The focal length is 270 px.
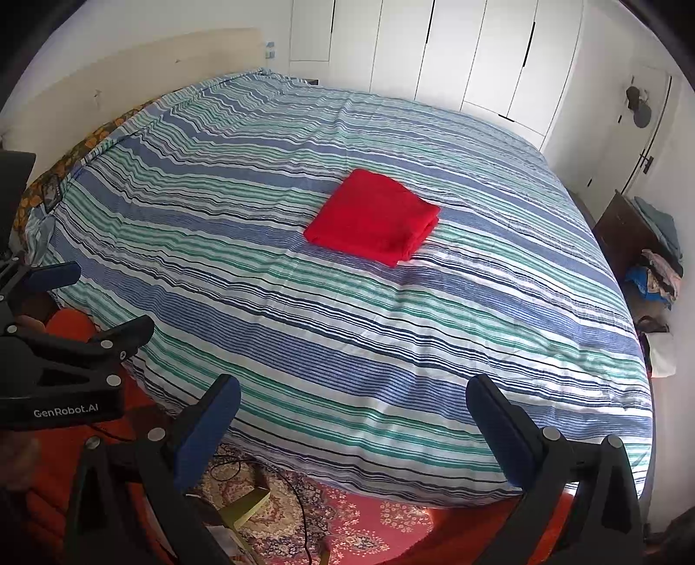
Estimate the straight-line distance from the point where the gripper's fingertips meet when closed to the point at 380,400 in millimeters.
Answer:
211

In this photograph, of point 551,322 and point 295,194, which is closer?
point 551,322

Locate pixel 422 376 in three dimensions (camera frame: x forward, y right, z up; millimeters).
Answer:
(343, 101, -109)

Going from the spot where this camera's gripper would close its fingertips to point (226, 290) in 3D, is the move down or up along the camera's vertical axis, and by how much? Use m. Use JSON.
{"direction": "up", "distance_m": 0.046}

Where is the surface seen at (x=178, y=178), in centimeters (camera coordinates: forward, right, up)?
(62.3, -50.5, 35.1)

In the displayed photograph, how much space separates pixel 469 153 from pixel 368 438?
1042 mm

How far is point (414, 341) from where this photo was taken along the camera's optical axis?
0.377 metres

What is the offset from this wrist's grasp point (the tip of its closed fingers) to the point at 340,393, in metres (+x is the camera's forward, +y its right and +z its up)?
(0.189, -0.011, -0.083)

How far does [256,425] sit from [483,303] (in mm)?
409

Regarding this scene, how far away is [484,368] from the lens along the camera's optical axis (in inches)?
14.21

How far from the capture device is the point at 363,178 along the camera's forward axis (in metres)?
0.567

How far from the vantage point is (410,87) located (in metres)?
1.881

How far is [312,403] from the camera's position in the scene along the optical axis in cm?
30.6

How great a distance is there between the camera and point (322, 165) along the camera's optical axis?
677 millimetres

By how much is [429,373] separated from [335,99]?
5.113 ft

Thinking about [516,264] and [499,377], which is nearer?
[499,377]

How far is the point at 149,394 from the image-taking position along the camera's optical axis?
29.9cm

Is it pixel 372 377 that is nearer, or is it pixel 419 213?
pixel 372 377

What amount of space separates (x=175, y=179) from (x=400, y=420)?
0.827 m

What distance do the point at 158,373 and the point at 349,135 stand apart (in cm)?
94.4

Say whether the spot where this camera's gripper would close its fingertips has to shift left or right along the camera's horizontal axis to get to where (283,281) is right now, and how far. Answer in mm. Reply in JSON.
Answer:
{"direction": "left", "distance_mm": 106}

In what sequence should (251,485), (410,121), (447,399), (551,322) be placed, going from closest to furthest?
1. (447,399)
2. (551,322)
3. (251,485)
4. (410,121)

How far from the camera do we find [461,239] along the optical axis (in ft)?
1.746

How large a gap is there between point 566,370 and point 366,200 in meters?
0.516

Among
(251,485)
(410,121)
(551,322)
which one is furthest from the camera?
(410,121)

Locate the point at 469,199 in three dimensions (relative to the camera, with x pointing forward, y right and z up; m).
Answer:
(0.640, 0.328, 0.263)

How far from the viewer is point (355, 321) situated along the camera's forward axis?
0.388 meters
